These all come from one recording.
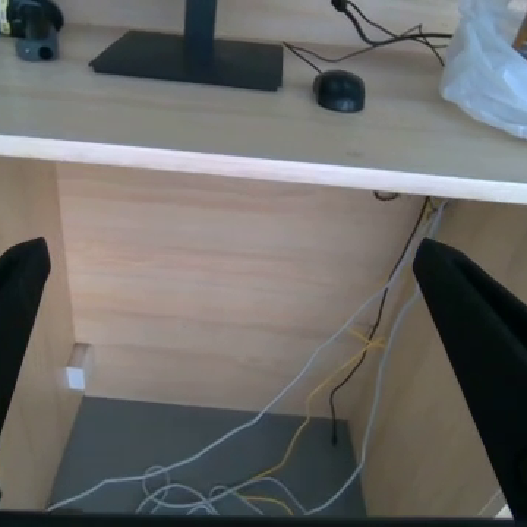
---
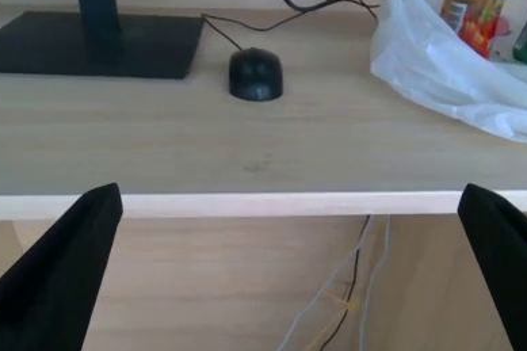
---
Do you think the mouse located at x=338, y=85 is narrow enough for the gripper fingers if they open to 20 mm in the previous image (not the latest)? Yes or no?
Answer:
no
